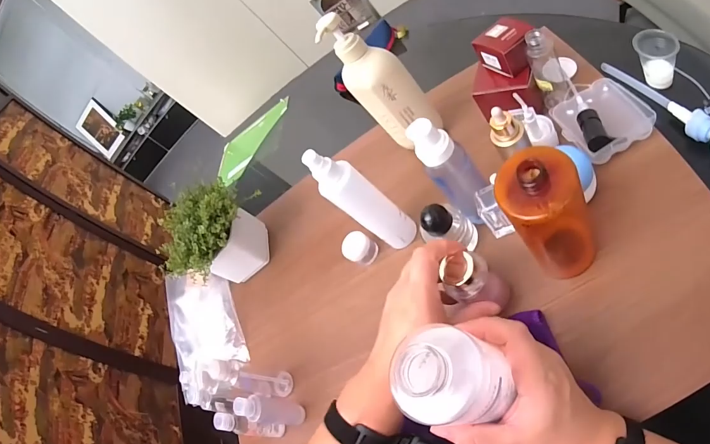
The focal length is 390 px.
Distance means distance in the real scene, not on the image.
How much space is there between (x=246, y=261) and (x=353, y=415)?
16.70 inches

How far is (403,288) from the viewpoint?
0.34 metres

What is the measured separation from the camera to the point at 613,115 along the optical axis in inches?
14.53

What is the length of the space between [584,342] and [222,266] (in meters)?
0.60

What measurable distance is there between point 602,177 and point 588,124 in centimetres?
6.5

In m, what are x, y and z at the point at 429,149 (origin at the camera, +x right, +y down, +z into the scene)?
(0.068, -0.069, 0.359)

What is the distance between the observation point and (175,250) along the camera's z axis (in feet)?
1.92

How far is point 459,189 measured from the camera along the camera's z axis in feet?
1.35

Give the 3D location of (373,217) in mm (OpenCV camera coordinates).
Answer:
(22, -5, 454)

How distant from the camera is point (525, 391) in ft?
0.73

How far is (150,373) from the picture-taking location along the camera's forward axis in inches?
49.98

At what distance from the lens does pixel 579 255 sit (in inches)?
13.82

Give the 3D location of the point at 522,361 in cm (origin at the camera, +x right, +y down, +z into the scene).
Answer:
(10.8, 9.2, 22.6)

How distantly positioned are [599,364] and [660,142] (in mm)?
266

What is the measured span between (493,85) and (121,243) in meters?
1.53

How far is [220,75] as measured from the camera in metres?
2.41

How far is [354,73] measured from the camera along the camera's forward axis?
1.518ft
